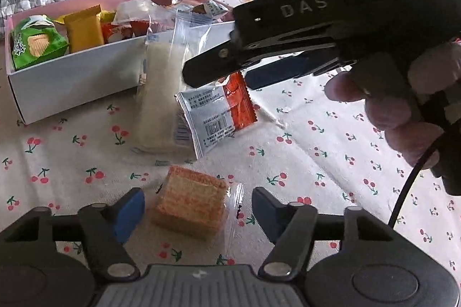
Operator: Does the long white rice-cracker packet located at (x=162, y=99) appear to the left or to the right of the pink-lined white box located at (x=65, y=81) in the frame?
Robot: right
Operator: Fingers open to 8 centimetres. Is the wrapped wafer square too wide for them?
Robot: No.
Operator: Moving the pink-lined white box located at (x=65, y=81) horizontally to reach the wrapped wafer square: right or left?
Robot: right
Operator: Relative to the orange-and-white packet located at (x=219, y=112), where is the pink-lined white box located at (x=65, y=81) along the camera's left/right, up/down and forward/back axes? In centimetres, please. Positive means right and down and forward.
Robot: (-11.6, -2.4, -2.3)
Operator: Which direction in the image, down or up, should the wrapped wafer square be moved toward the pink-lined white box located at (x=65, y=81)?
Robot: up
